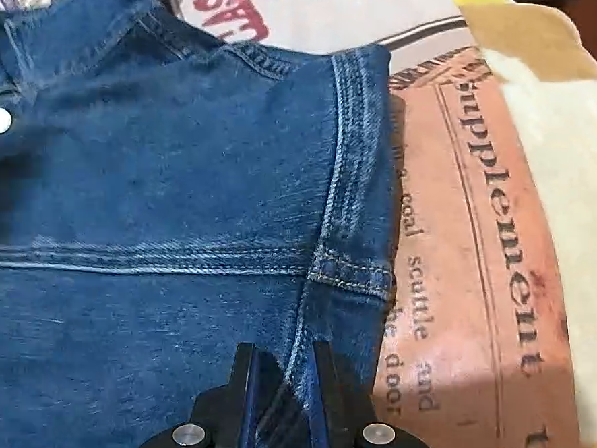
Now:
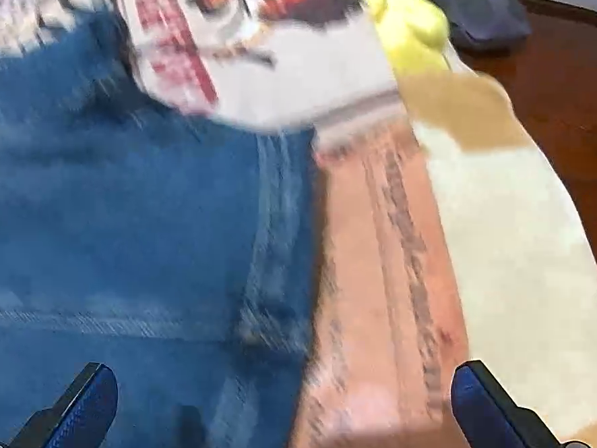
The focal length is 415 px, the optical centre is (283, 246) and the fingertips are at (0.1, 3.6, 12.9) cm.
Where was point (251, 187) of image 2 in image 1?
[319, 108]
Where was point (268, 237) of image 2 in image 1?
[344, 162]
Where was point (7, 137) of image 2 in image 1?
[41, 87]
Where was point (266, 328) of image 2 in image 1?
[343, 264]
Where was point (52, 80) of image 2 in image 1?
[86, 24]
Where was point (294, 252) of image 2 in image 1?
[372, 178]
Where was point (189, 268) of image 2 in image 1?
[253, 201]
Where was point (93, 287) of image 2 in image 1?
[144, 227]
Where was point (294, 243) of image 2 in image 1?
[373, 169]
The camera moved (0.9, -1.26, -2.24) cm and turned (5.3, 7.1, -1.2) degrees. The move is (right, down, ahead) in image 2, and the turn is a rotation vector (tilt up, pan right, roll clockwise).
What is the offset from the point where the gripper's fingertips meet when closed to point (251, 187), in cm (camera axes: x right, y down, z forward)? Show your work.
Match in image 1: (319, 108)
Lens distortion: too large to triangulate
Depth by eye ≈ 18.5 cm
Right of the camera = (x - centre x) × depth / focal length = (251 - 283) × 18.5 / 415 = -1.4 cm
Down from the camera = (y - centre y) × depth / focal length = (187 - 246) × 18.5 / 415 = -2.6 cm
From the fingertips = (right, down, depth) - fingertips = (-1.4, -2.6, 18.5) - (0.1, 3.6, 12.9) = (-1.5, -6.2, 5.6) cm
Between the fingers? no
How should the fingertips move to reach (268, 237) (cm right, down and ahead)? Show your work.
Match in image 1: (344, 162)
Lens distortion: small
With the camera's turn undone = (344, 162) rotated by (-5.3, -7.1, 1.2) degrees = (293, 203)
Disparity in y = 203 - 237 = -34 px
Pixels from centre = 203 - 246 = -43 px
Depth = (focal length × move down - pixels from centre × move ahead) / disparity = (415 × (-1.26) - (-43) × (-2.24)) / (-34) = (-522.9 - 96.32) / (-34) = -619.22 / (-34) = 18.2 cm
Right of the camera = (x - centre x) × depth / focal length = (268 - 283) × 18.2 / 415 = -0.7 cm
Down from the camera = (y - centre y) × depth / focal length = (237 - 246) × 18.2 / 415 = -0.4 cm
From the fingertips = (right, down, depth) - fingertips = (-0.7, -0.4, 18.2) - (0.1, 3.6, 12.9) = (-0.8, -4.0, 5.3) cm
Between the fingers? no
